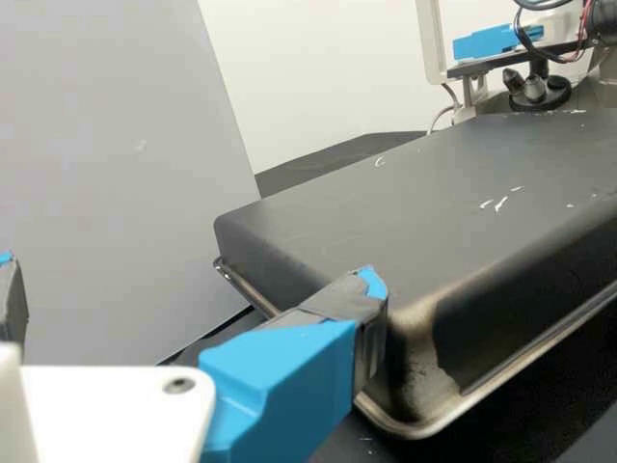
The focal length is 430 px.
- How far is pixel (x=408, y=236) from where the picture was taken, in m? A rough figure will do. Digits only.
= 0.25
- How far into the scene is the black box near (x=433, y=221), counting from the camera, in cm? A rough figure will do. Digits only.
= 27
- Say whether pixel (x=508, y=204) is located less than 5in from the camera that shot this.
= No.
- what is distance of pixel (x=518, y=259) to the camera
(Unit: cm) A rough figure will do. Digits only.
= 20
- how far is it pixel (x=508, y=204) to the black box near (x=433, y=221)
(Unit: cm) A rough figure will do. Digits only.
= 4
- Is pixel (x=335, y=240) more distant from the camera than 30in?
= No.
